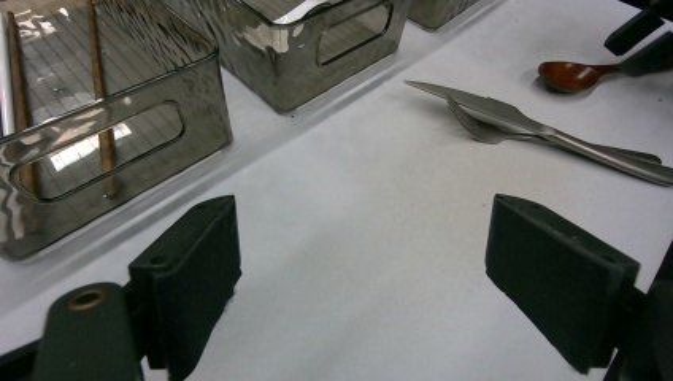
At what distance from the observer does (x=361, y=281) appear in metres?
0.207

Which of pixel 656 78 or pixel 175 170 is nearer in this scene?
pixel 175 170

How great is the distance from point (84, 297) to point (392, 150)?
0.230m

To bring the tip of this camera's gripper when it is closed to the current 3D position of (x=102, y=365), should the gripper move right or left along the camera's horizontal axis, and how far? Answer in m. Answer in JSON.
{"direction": "left", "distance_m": 0.042}

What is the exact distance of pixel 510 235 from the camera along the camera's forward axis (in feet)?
0.292

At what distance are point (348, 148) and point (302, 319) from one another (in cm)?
13.1

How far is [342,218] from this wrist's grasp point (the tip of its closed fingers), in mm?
118

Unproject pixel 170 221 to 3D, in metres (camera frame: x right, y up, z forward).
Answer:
(-0.105, -0.019, 0.218)

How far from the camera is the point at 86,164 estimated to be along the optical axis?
231 mm

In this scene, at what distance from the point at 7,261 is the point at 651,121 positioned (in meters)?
0.505

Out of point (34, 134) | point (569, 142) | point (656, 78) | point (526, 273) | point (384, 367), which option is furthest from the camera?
point (656, 78)

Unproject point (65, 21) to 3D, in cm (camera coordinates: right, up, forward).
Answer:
(-25.1, 15.7, 31.7)

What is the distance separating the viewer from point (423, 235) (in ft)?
0.751

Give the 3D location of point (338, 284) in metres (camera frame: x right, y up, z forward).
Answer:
(0.001, -0.056, 0.205)

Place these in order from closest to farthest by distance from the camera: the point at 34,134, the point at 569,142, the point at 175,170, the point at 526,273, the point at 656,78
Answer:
the point at 526,273, the point at 34,134, the point at 175,170, the point at 569,142, the point at 656,78

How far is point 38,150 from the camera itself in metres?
0.158

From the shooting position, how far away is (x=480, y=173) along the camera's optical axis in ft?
0.862

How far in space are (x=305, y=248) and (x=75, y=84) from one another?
231 millimetres

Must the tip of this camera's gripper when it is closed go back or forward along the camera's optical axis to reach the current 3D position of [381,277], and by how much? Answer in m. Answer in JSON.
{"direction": "forward", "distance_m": 0.097}

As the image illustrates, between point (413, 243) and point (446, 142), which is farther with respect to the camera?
point (446, 142)

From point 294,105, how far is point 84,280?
180 millimetres

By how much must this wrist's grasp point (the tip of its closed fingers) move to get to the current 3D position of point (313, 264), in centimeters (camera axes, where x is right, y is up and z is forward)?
(-2.4, -3.7, 9.7)

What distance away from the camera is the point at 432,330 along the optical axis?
0.195 meters

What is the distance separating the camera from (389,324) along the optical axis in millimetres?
195

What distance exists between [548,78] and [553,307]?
31.6 cm

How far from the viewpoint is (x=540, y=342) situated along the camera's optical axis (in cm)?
19.7

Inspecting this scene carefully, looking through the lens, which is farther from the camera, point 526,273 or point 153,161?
point 153,161
